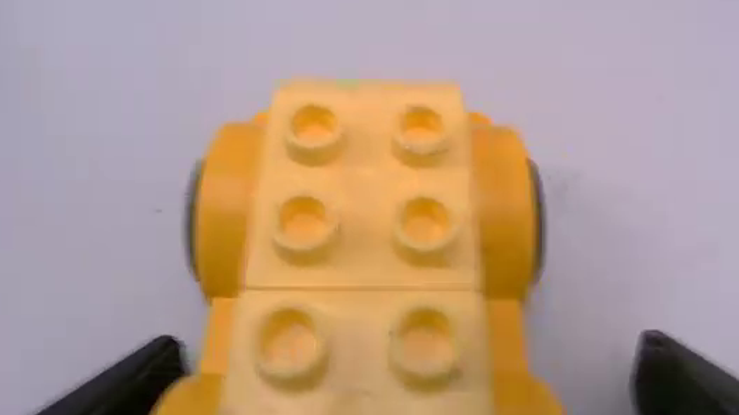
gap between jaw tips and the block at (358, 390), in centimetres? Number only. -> 3
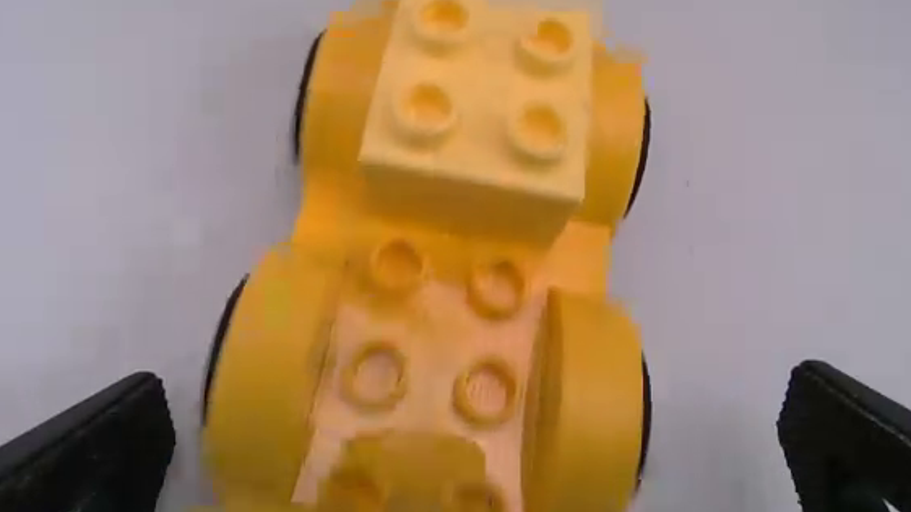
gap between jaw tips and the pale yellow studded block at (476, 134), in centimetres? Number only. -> 4
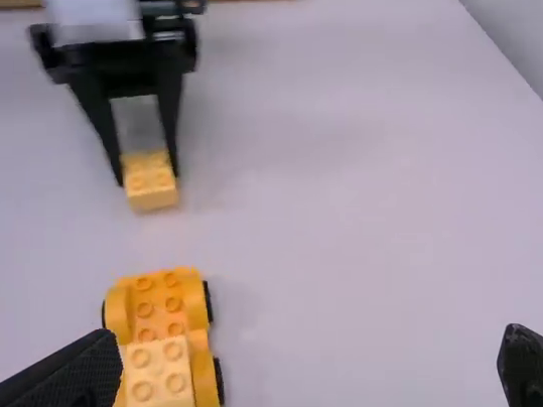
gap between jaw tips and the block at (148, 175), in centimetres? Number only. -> 22
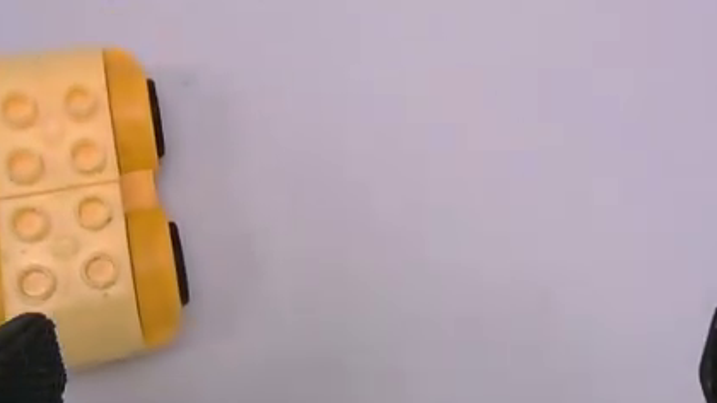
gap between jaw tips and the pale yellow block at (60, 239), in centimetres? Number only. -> 12
